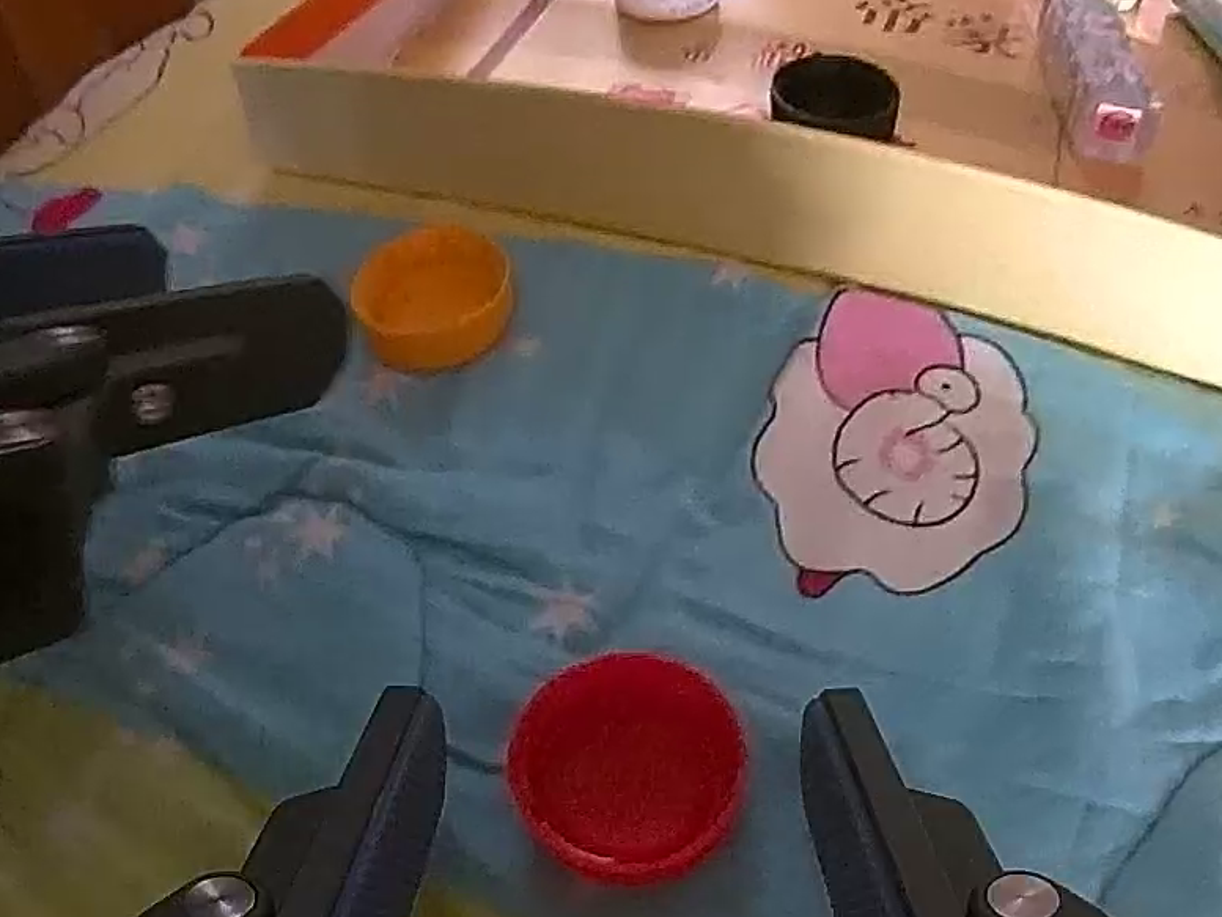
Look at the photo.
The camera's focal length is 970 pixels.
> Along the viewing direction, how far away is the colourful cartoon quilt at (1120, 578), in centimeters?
about 13.9 centimeters
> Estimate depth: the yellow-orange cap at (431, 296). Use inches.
about 7.1 inches
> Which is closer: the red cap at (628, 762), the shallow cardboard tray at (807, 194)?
the red cap
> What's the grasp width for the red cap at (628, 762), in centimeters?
about 3.2 centimeters
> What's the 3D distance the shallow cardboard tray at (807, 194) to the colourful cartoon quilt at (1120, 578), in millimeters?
about 87 millimeters
